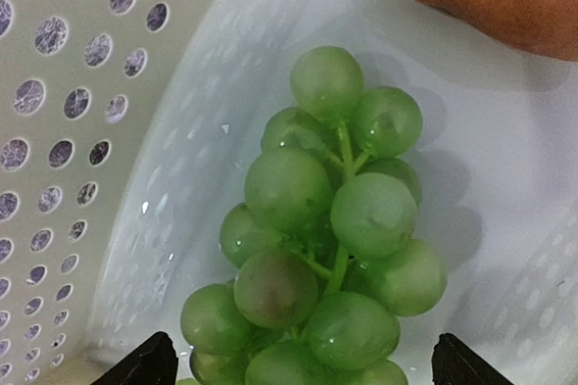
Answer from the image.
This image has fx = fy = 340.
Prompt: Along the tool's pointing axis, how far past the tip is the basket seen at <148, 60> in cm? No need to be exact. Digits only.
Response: 3

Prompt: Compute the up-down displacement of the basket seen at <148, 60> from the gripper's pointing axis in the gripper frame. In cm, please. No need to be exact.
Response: up 8

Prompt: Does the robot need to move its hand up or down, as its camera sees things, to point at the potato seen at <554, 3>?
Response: up

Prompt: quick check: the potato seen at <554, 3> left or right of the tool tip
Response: right

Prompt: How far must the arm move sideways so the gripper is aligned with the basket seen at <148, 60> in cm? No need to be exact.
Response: left 5

